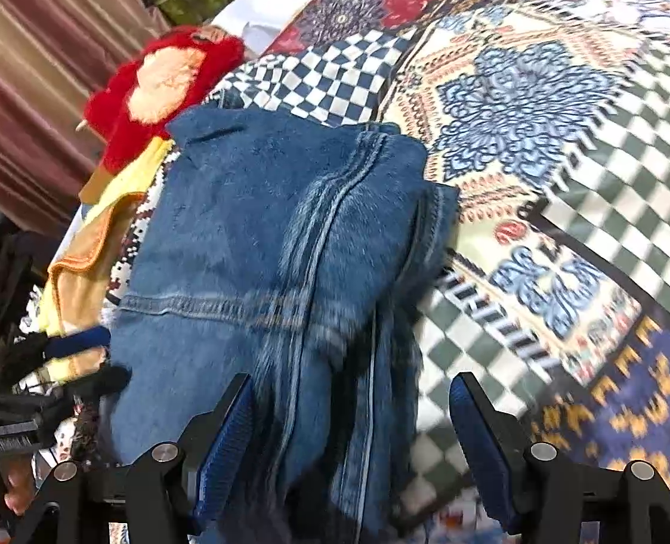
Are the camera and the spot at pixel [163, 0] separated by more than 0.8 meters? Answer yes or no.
Yes
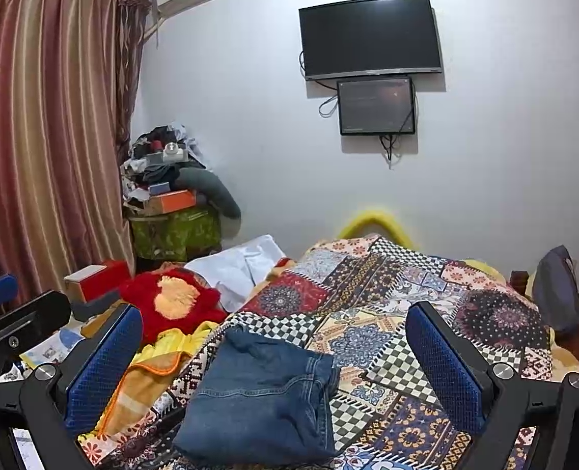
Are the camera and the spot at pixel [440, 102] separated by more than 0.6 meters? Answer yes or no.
Yes
